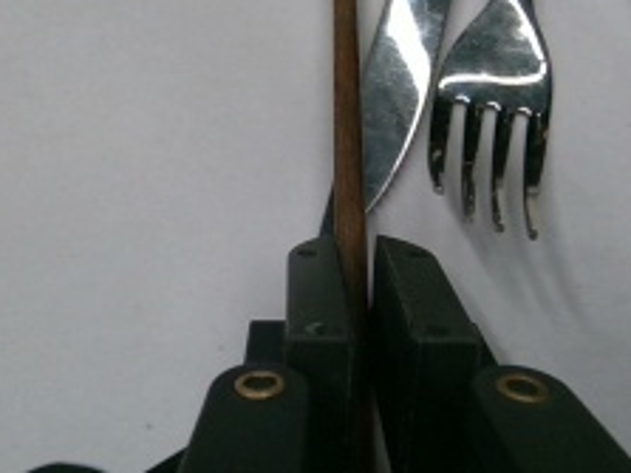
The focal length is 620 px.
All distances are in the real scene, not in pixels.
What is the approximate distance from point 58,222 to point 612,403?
0.110 meters

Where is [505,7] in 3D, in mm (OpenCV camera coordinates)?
(42, -51, 139)

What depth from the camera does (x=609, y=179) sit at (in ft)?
0.400

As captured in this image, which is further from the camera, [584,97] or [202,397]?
[584,97]

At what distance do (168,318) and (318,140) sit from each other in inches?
1.90

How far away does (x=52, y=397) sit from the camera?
0.362 feet

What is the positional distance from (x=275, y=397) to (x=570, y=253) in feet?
0.240

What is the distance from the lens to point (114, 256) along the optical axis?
122 millimetres

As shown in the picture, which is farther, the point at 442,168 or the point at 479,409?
the point at 442,168

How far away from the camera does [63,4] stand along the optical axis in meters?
0.154

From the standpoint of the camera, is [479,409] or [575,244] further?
[575,244]

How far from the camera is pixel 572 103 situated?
13.0 cm

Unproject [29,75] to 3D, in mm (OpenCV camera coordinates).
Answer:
(-68, -39, 144)

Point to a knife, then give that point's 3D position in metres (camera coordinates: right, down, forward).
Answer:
(408, 41), at (0.021, -0.044, 0.139)

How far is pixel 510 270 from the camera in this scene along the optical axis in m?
0.115

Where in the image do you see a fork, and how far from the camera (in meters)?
(493, 72), 0.132 meters

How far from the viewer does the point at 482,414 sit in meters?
0.064

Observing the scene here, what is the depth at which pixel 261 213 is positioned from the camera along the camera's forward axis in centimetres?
12.4

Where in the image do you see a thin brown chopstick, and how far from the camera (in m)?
(346, 72), 0.134 m
